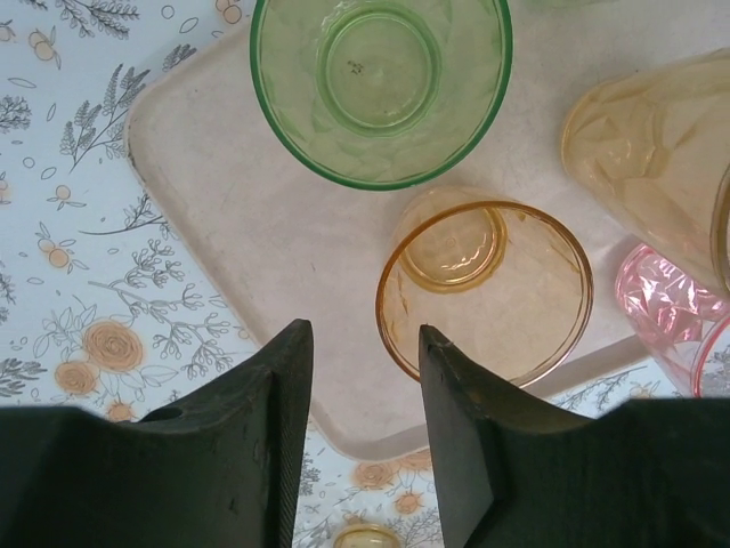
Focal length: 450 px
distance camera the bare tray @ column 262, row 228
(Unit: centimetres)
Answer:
25.8
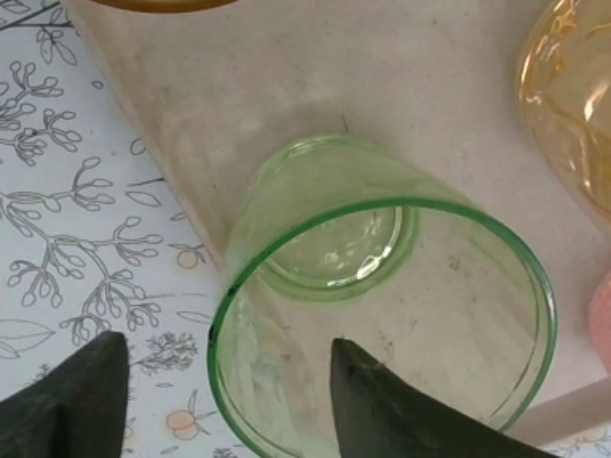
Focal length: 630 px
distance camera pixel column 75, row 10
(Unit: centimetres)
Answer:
16.8
